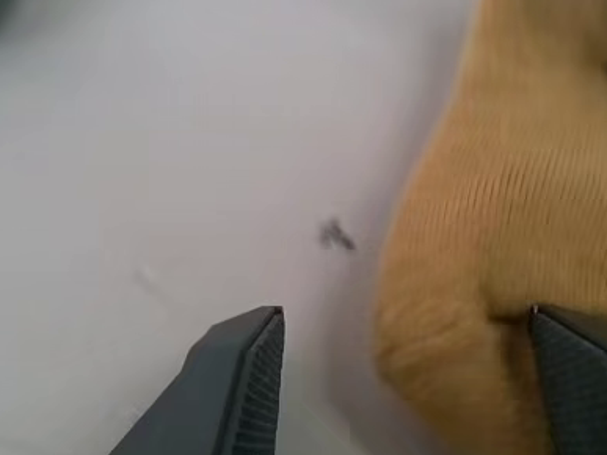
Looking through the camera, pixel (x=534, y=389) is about 9.6 cm away.
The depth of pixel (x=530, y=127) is 13.4 cm.
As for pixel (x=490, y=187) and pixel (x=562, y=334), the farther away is pixel (x=490, y=187).
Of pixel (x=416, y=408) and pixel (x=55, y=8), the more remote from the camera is pixel (x=55, y=8).
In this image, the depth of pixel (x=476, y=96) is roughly 14.4 cm.
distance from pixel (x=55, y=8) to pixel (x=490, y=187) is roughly 11.6 cm
